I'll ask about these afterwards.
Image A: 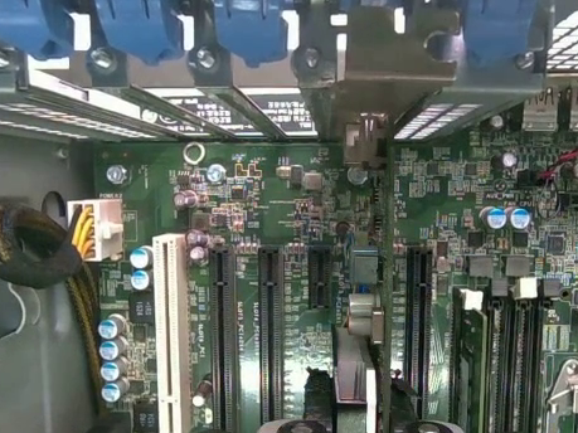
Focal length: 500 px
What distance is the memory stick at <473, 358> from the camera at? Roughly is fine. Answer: 195 millimetres
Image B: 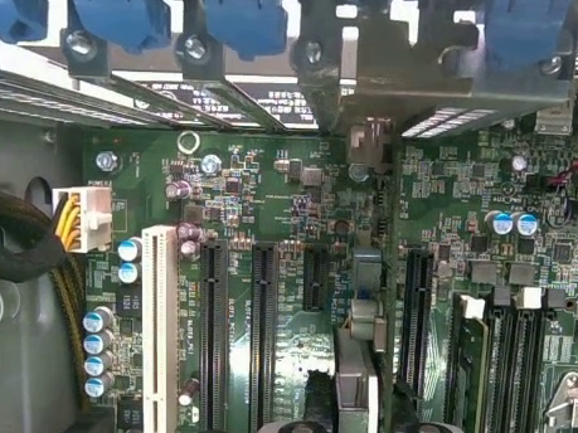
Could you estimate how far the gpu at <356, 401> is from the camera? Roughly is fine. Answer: 129 millimetres
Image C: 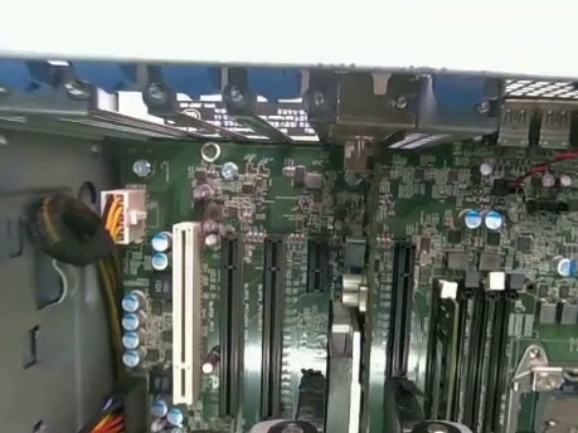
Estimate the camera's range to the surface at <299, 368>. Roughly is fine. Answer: 242 millimetres
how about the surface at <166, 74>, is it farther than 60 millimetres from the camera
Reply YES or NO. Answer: YES
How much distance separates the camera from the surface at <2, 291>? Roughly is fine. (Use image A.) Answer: 169 millimetres
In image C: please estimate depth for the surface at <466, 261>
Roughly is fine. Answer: 227 millimetres
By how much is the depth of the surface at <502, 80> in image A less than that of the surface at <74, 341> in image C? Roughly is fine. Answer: 127 millimetres
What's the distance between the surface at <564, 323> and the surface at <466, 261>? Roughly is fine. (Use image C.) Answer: 56 millimetres
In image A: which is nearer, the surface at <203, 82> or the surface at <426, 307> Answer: the surface at <203, 82>
